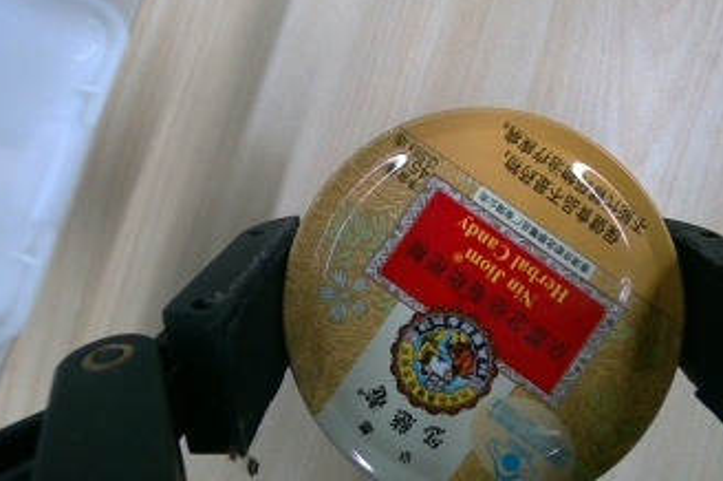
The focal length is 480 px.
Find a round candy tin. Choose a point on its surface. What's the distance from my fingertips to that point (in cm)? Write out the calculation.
Where the fingertips would meet: at (473, 248), depth ≈ 11.4 cm
Round candy tin: at (486, 281), depth ≈ 7.8 cm
Ahead = object depth - fingertip depth = 7.8 - 11.4 = -3.6 cm
Right of the fingertips ≈ -0.1 cm
Down from the fingertips ≈ 0.3 cm
Straight-line distance = √(ahead² + right² + down²) = √((-3.6)² + (-0.1)² + 0.3²) = 3.6 cm
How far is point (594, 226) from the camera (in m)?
0.078
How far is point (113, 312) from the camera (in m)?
0.143
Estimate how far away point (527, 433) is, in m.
0.078
